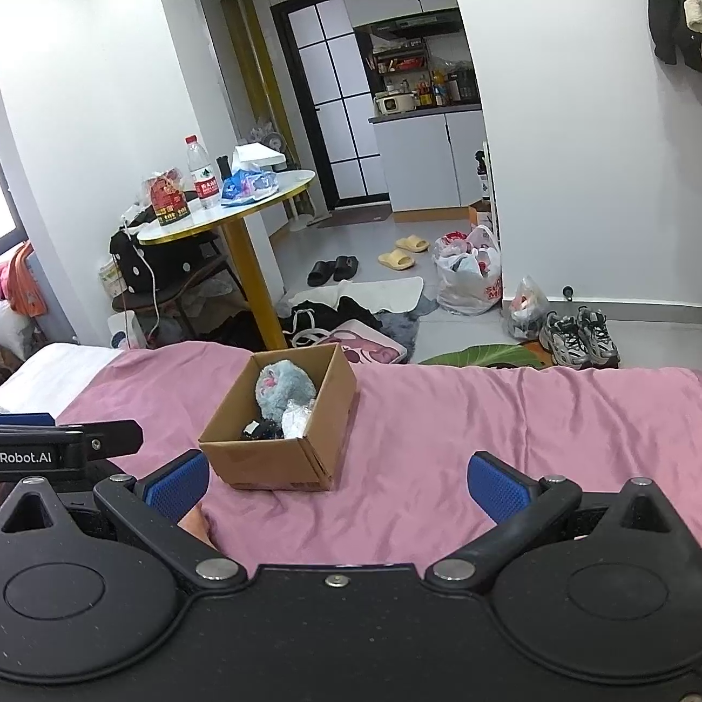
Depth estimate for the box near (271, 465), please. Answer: 0.455 metres.
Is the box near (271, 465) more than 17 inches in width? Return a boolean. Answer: False
